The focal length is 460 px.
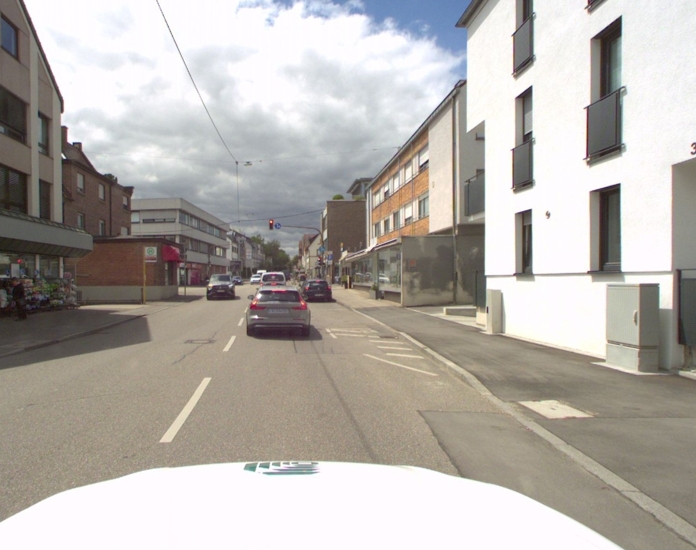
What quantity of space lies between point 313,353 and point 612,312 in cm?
551

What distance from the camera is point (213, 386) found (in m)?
6.62

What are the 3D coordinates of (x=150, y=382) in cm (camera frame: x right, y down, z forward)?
(-307, 164, 663)

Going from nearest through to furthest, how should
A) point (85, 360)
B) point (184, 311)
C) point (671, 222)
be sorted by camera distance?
1. point (671, 222)
2. point (85, 360)
3. point (184, 311)

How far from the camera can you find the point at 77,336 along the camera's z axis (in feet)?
42.0

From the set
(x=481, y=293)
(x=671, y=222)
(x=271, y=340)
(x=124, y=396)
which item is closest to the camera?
(x=124, y=396)

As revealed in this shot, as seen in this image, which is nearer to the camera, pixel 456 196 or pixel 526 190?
pixel 526 190

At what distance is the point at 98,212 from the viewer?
34594 mm

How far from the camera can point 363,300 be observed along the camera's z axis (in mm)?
27922

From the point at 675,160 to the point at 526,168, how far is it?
4352 millimetres

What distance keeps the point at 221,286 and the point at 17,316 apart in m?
16.4

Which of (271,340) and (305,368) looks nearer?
(305,368)

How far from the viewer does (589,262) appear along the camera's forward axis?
9956mm

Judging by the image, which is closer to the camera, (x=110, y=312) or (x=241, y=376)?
(x=241, y=376)

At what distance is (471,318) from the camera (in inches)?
709

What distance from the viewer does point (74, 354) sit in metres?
9.40

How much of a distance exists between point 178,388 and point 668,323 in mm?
7682

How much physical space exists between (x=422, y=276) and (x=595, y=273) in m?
13.3

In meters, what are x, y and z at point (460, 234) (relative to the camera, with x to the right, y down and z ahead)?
(5.15, -1.90, 23.36)

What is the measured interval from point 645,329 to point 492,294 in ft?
17.9

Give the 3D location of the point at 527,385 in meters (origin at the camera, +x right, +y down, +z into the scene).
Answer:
(2.49, 1.58, 7.08)

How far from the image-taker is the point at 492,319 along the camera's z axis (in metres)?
13.4

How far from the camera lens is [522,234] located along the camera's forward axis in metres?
12.8
